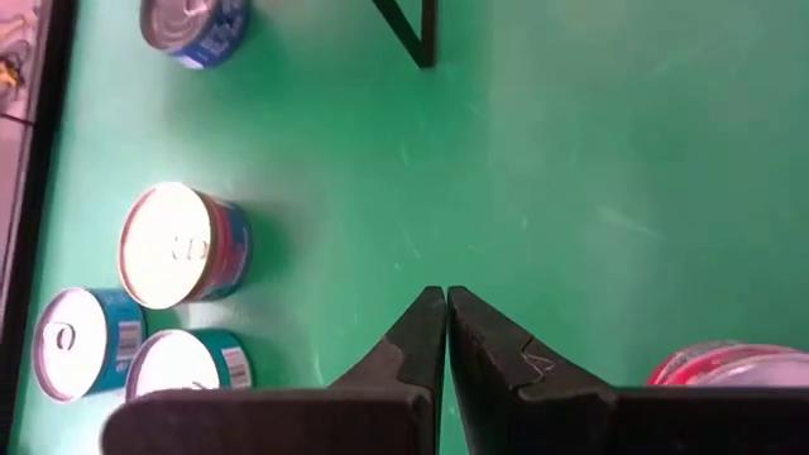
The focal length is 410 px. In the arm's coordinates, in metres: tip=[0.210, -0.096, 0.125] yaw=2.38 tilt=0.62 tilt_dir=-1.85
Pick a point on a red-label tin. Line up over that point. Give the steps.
Red-label tin: at (727, 367)
Spot straight below the gripper: (501, 306)
Offset right in the image: about 0.087 m
Offset up in the image: about -0.023 m
Image right, in the arm's axes = (cos(yaw), sin(yaw)) = (cos(2.38), sin(2.38)) = (-0.724, 0.690)
Image up, in the arm's axes = (-sin(yaw), cos(yaw)) = (-0.690, -0.724)
Move = offset right * image right + offset up * image up = 0.087 * (-0.724, 0.690) + (-0.023) * (-0.690, -0.724) = (-0.047, 0.077) m
Goal = tip + move = (0.210, -0.096) + (-0.047, 0.077) = (0.163, -0.019) m
Length of the move = sqrt((-0.047)^2 + 0.077^2) = 0.090 m
Lined up to begin with (within 0.02 m)? 0.090 >= 0.02, so no
